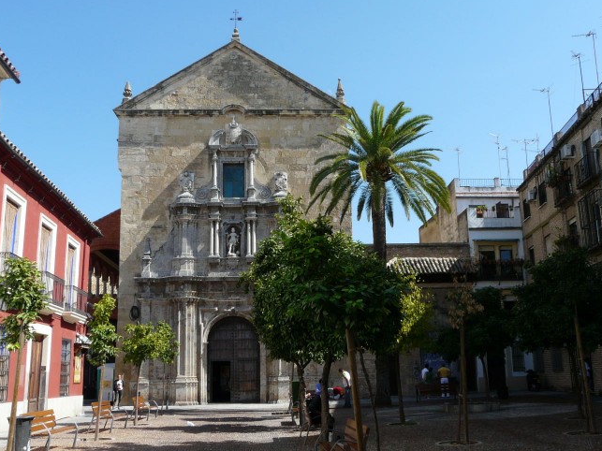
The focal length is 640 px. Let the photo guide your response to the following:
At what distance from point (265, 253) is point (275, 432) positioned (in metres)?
4.72

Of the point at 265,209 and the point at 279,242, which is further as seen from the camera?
the point at 265,209

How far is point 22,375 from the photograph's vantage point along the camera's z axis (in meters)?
19.0

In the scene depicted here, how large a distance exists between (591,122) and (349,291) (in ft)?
74.0

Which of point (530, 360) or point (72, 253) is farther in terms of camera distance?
point (530, 360)

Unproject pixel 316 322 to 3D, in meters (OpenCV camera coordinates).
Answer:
(0.18, 1.12, 7.39)

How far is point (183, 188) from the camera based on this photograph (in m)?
33.0

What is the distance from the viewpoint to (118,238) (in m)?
39.1

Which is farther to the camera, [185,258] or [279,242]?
[185,258]

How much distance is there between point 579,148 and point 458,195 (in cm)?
1132

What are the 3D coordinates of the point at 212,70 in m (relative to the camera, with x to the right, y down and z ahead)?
(-4.73, -8.25, 34.73)

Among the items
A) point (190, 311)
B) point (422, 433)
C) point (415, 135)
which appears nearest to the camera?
point (422, 433)

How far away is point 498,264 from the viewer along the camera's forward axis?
34386mm

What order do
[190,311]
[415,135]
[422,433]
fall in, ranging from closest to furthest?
[422,433], [415,135], [190,311]

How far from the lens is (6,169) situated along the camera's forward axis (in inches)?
697

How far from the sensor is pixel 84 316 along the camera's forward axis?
2360 centimetres

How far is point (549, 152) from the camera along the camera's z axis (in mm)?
30498

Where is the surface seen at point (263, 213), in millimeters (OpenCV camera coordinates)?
(-1886, -587, 32617)

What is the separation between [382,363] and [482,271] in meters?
12.9

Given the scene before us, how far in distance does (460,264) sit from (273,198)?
10276mm

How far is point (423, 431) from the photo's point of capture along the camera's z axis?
50.7 feet

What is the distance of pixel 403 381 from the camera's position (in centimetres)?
3276

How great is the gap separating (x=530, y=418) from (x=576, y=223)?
1281 cm
